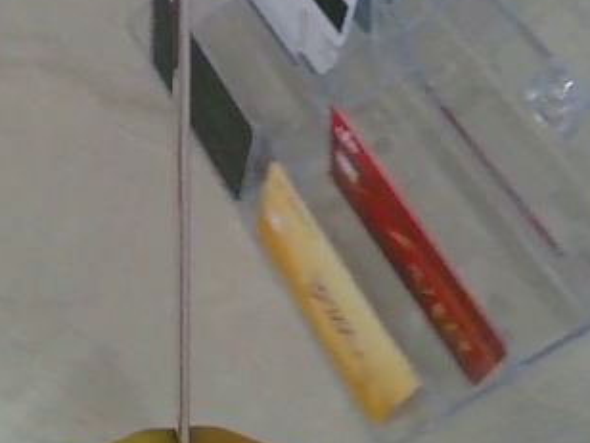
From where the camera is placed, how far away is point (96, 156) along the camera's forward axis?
0.34 m

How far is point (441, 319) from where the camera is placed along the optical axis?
0.24 metres

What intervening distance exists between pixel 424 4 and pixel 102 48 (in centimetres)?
14.9

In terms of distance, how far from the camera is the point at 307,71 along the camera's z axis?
0.827 ft

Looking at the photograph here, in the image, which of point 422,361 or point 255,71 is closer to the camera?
point 422,361

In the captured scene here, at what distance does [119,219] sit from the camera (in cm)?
32.5

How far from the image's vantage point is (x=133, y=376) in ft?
1.00

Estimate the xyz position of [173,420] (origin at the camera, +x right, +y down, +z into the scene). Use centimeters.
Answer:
(-4.8, 7.9, 29.7)

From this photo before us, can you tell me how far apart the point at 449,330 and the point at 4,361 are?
0.20 meters

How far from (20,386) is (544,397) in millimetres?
208

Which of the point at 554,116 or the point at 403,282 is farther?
the point at 554,116

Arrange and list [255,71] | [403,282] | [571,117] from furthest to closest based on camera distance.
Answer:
[255,71], [571,117], [403,282]

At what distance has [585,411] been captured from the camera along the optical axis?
0.26 m

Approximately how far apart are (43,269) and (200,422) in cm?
10.1

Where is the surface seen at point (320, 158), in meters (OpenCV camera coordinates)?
(0.009, -0.023, 0.282)

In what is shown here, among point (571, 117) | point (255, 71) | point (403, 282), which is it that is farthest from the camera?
point (255, 71)

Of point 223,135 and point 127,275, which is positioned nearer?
point 223,135

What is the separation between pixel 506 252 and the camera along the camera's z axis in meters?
0.28

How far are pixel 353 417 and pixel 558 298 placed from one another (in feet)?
0.27

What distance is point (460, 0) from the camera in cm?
30.3

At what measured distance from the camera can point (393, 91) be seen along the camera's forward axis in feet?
0.97

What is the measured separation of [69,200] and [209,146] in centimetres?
7.7

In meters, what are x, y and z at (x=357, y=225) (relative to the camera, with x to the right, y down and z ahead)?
(0.021, 0.001, 0.271)
